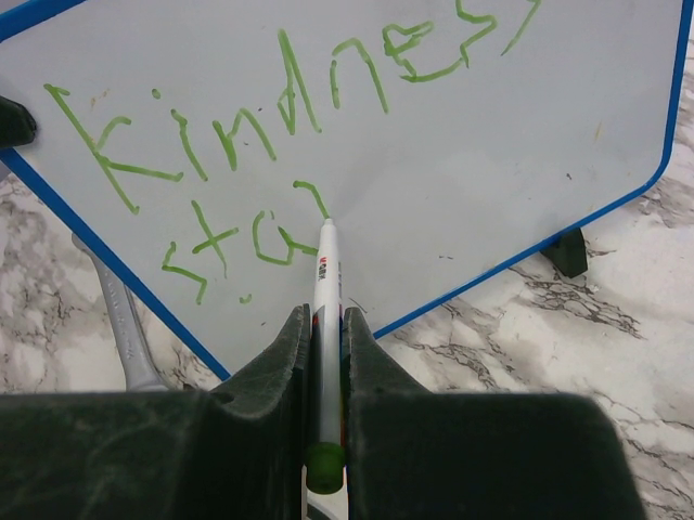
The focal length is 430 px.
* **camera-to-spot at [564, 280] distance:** 10.7 in
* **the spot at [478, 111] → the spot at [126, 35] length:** 5.7 in
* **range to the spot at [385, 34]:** 6.5 in
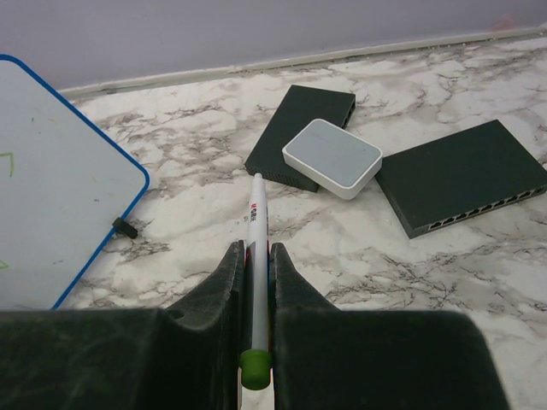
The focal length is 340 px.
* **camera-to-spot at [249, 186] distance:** 17.8 in
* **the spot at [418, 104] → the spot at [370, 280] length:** 10.7 in
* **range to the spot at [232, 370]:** 3.3 in
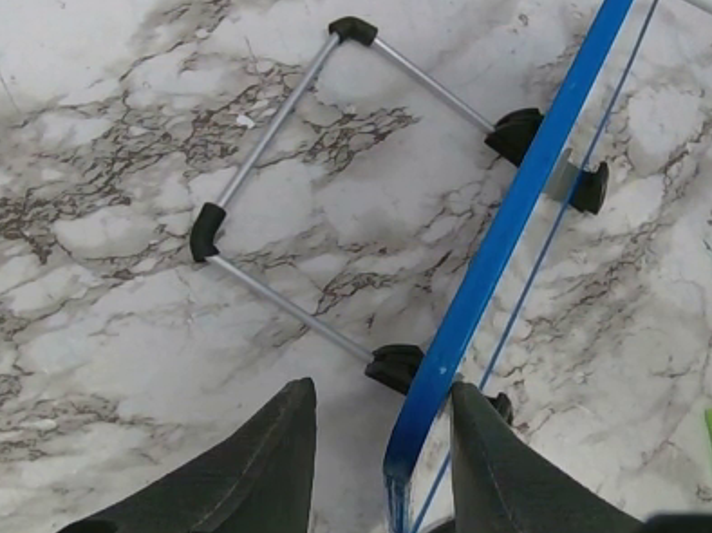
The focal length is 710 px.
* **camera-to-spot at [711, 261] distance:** 16.5 in
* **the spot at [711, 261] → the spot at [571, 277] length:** 4.2 in
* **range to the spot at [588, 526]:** 2.8 in
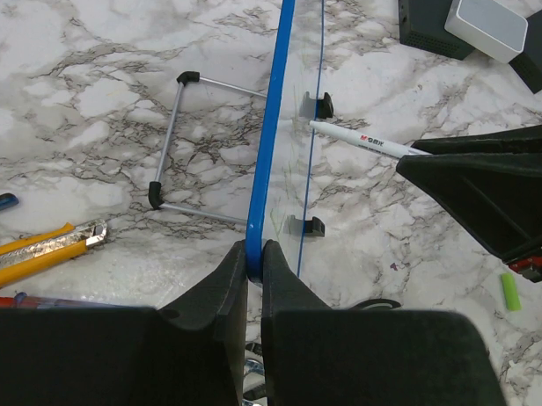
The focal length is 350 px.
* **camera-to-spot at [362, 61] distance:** 17.3 in
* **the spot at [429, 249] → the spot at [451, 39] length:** 11.2 in
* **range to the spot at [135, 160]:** 13.3 in
